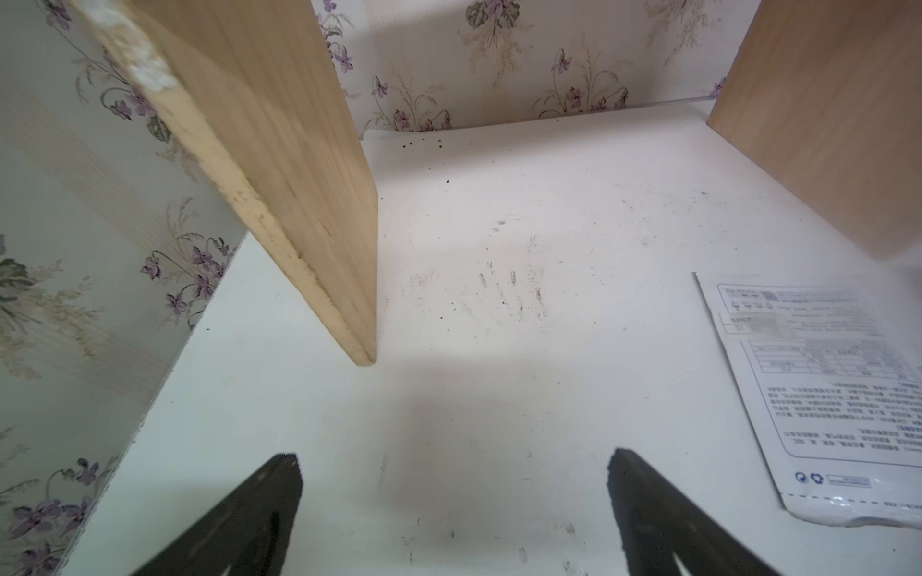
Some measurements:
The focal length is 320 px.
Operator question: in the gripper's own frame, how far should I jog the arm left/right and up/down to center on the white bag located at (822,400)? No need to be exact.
The gripper should go 0.21 m to the right and 0.05 m down.
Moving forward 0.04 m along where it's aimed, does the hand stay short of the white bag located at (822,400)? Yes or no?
Yes.
